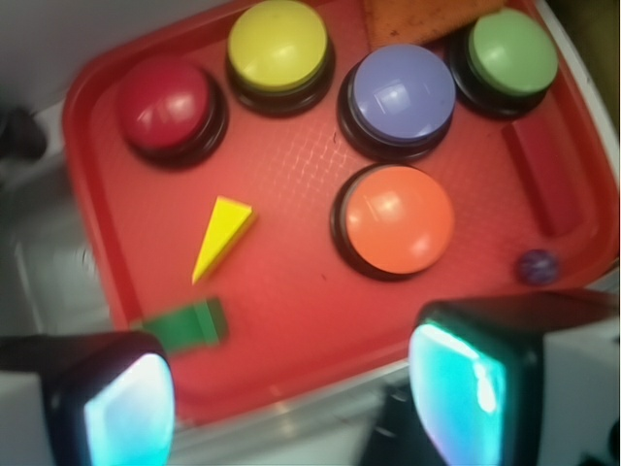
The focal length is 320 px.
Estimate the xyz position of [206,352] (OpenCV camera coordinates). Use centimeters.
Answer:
(-6.7, 8.6, 23.8)

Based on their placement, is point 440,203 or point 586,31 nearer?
point 440,203

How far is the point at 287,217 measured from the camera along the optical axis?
24.2 cm

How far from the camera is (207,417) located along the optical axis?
228mm

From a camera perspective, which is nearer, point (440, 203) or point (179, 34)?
point (440, 203)

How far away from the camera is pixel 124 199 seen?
0.249 metres

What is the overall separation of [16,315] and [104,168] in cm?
16.3

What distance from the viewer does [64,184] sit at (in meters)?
0.272

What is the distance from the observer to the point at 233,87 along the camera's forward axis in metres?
0.241

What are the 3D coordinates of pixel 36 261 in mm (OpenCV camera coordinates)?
(-242, 22, 283)

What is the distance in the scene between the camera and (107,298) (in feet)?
0.762

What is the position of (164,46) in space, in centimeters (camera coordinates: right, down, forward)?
(-10.6, -15.6, 25.1)

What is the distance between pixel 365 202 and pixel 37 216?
28.9cm

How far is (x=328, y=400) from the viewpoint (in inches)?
9.03

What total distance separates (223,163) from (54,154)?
0.154 metres

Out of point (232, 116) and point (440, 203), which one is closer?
point (440, 203)

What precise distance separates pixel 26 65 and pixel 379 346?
353mm

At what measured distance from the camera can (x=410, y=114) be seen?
0.690 feet

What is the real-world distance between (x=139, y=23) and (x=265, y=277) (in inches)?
8.85

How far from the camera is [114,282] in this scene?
9.17 inches
